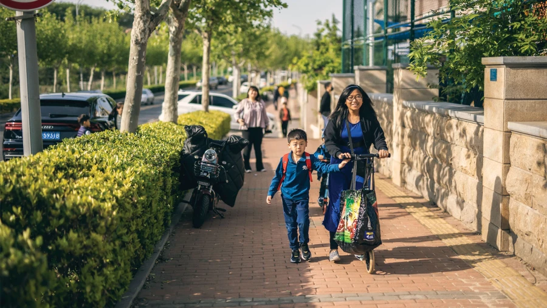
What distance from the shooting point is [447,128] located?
8797 millimetres

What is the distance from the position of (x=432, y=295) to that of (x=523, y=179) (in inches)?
65.0

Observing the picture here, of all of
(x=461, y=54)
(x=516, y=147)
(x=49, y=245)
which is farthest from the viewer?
(x=461, y=54)

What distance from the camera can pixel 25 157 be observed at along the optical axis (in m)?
5.43

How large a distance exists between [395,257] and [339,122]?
1556 mm

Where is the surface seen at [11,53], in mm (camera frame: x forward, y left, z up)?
(35500, 14581, 5559)

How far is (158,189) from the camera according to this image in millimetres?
6523

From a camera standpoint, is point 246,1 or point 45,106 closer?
point 45,106

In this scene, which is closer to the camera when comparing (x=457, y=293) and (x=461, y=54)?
(x=457, y=293)

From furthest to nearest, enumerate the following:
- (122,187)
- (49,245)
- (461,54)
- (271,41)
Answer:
(271,41) → (461,54) → (122,187) → (49,245)

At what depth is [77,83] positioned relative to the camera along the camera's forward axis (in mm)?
62625

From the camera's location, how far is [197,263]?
6598 mm

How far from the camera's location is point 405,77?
1091 cm

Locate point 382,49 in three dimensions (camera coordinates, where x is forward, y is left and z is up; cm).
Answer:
(1558, -266, 254)

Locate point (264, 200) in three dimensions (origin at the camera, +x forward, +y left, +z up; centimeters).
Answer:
(1019, 15, -74)

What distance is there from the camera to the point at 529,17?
7.47 metres

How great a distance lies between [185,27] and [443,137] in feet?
48.2

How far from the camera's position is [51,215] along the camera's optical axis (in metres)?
4.32

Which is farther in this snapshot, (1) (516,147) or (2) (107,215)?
(1) (516,147)

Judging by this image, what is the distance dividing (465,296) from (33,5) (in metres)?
4.36

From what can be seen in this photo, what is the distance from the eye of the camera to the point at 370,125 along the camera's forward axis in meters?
6.52

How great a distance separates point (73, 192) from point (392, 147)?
8386 millimetres

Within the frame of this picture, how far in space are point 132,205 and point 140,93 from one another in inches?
203
